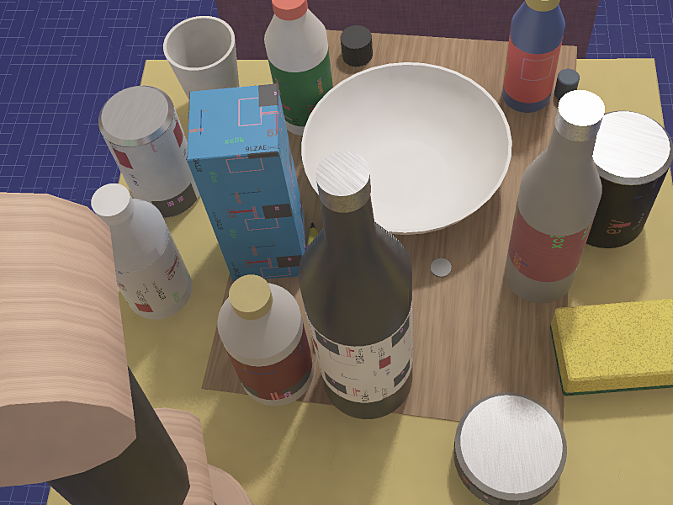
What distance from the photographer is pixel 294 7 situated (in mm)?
749

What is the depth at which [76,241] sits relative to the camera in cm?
35.8

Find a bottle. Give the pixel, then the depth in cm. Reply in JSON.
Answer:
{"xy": [357, 295], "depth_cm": 55.5}

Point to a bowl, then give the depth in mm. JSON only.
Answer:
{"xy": [414, 142], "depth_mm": 861}

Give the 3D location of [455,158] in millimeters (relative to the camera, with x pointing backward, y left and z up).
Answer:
(-846, -114, 90)

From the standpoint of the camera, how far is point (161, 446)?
477 mm

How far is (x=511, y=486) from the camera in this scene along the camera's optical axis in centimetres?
66.0

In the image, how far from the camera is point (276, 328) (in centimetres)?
64.8

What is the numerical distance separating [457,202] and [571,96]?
23.6cm

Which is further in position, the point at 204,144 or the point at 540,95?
the point at 540,95

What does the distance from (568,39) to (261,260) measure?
75.5 centimetres

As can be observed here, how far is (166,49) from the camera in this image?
2.724ft

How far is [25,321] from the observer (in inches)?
12.81

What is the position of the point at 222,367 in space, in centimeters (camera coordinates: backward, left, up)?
(-76.3, 9.8, -9.9)

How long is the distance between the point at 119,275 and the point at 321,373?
0.604 feet

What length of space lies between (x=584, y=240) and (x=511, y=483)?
0.196 meters

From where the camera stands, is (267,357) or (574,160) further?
(267,357)

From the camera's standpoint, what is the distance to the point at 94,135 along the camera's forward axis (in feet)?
6.114

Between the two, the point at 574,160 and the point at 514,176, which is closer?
the point at 574,160
